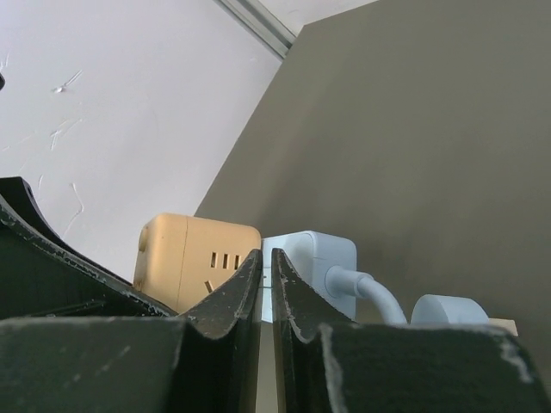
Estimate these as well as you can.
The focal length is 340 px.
Input: Measure the gap from the fingertips to the cube at (185, 254).
Output: 38mm
